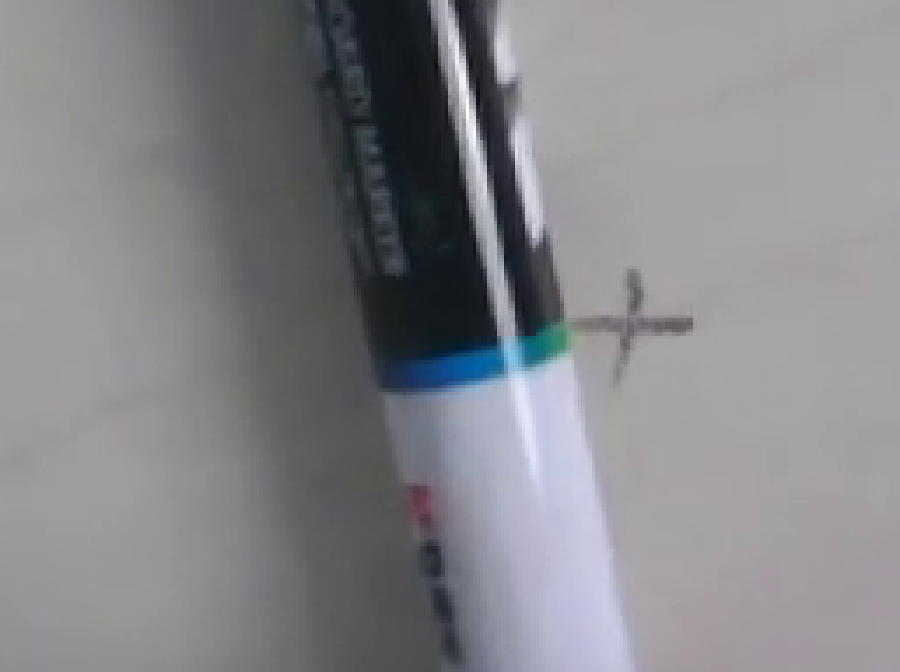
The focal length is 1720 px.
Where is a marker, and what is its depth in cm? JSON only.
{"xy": [481, 414], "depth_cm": 12.5}
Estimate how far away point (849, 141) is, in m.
0.134
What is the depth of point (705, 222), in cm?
13.6
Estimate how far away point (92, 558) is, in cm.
14.5
